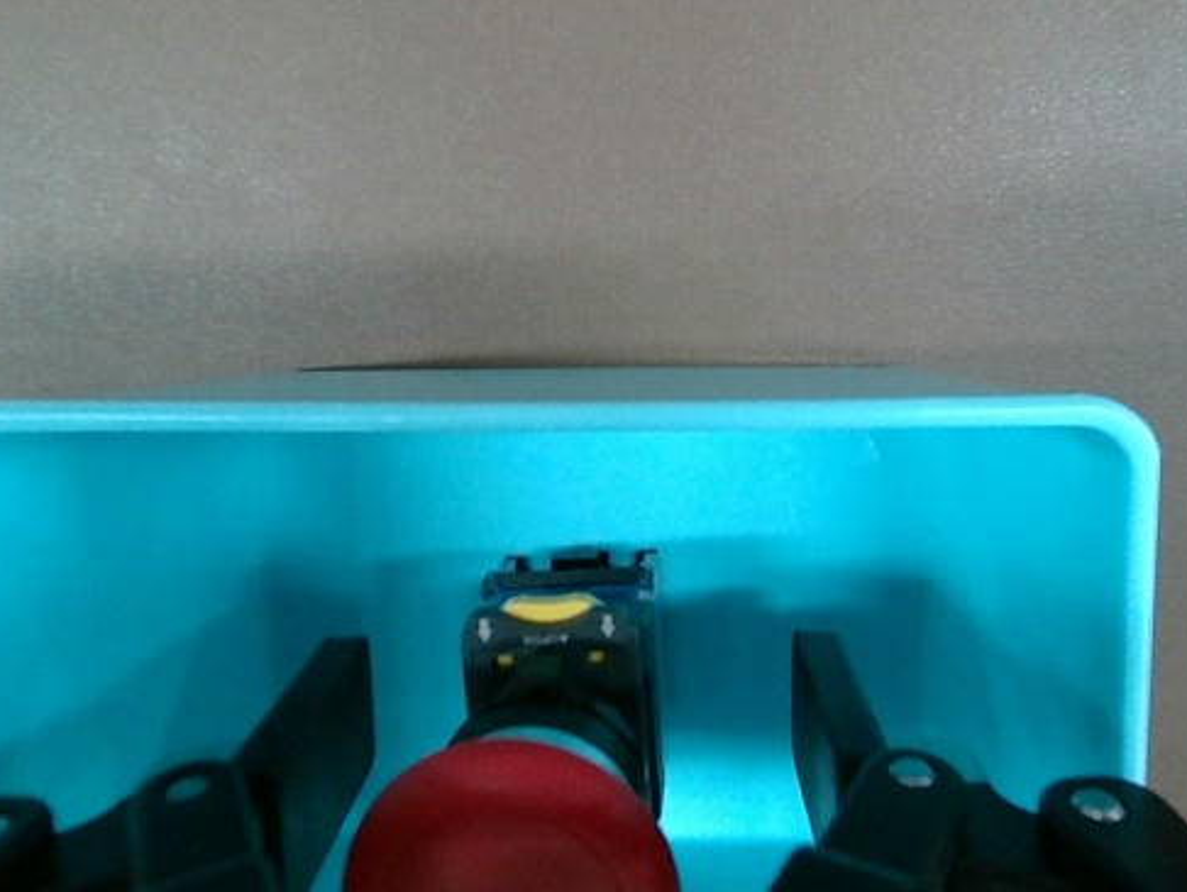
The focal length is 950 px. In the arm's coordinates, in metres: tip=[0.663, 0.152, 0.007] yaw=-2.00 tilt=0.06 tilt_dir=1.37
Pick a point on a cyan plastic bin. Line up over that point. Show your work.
Cyan plastic bin: at (50, 526)
Spot straight below the gripper: (593, 636)
Error right in the image: about -0.064 m
Error up in the image: about 0.040 m
Image right, in the arm's axes = (cos(yaw), sin(yaw)) = (cos(-2.00), sin(-2.00)) = (-0.416, -0.909)
Image up, in the arm's axes = (-sin(yaw), cos(yaw)) = (0.909, -0.416)
Move = error right * image right + error up * image up = -0.064 * (-0.416, -0.909) + 0.040 * (0.909, -0.416) = (0.063, 0.042) m
New position = tip + move = (0.663, 0.152) + (0.063, 0.042) = (0.726, 0.194) m
Distance to move = sqrt(0.063^2 + 0.042^2) = 0.076 m
Lined up to begin with (within 0.02 m)? 0.076 >= 0.02, so no
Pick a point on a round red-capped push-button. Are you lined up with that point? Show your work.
Round red-capped push-button: at (506, 824)
Spot straight below the gripper: (593, 636)
Error right in the image: about 0.000 m
Error up in the image: about 0.015 m (measured in the arm's xy plane; from this camera angle, the point appears below the landing spot)
Image right, in the arm's axes = (cos(yaw), sin(yaw)) = (cos(-2.00), sin(-2.00)) = (-0.416, -0.909)
Image up, in the arm's axes = (-sin(yaw), cos(yaw)) = (0.909, -0.416)
Move = error right * image right + error up * image up = 0.000 * (-0.416, -0.909) + 0.015 * (0.909, -0.416) = (0.014, -0.006) m
New position = tip + move = (0.663, 0.152) + (0.014, -0.006) = (0.677, 0.146) m
Distance to move = sqrt(0.014^2 + (-0.006)^2) = 0.015 m
Lined up (within 0.02 m)? 0.015 < 0.02, so yes
